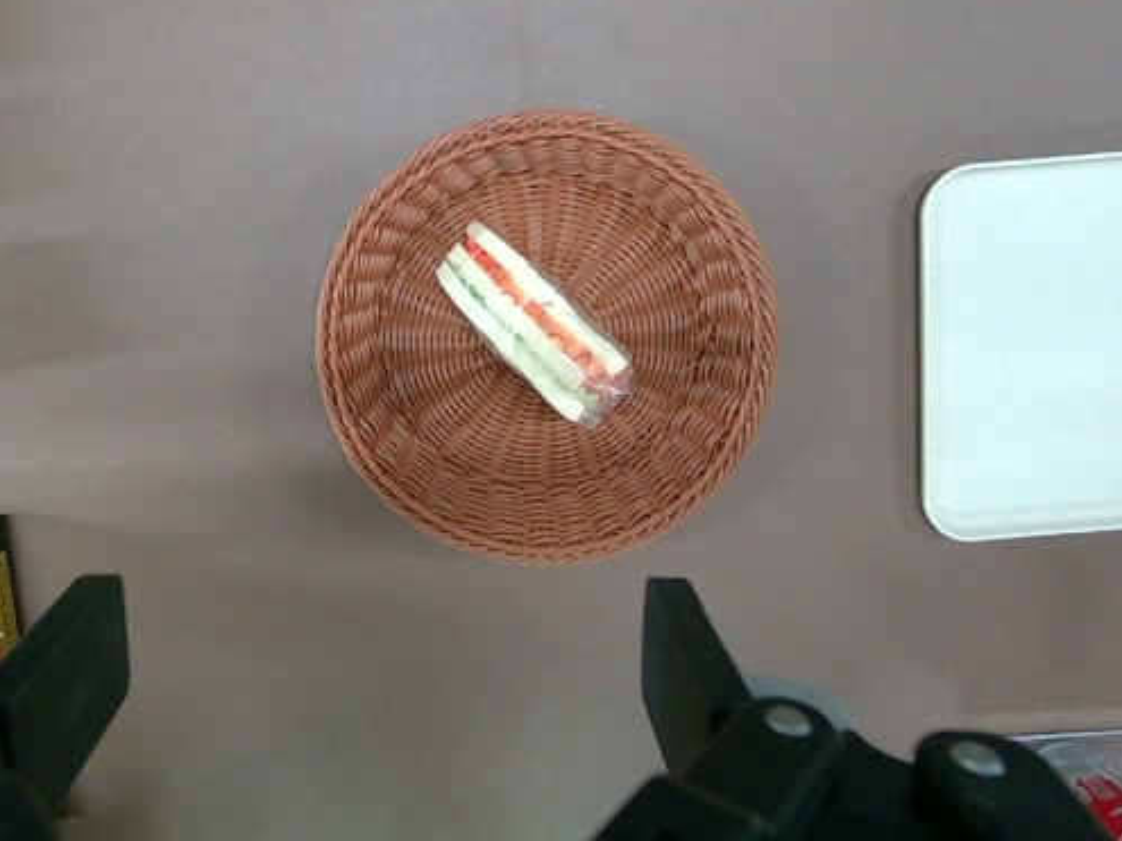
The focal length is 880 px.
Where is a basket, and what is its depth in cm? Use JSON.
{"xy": [384, 411], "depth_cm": 59.8}
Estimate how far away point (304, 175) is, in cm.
60.1
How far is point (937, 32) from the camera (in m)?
0.580
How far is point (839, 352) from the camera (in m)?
0.612
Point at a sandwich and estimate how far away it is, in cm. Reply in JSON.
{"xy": [531, 325], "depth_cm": 51.6}
